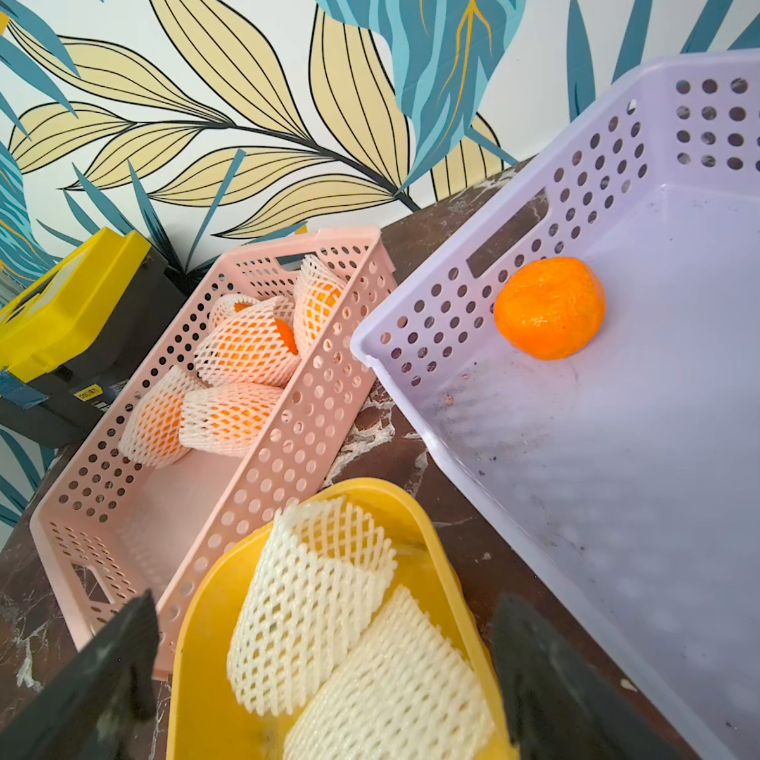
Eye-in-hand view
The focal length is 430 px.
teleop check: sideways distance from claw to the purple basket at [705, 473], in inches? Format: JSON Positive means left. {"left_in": -7}
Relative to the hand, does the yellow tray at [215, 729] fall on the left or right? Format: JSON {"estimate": "left"}
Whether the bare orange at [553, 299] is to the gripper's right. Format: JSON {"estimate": true}
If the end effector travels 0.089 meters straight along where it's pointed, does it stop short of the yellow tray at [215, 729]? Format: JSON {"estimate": false}
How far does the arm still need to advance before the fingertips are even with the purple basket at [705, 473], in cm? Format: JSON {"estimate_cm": 10}
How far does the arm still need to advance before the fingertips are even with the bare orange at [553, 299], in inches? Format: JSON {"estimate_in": 7}
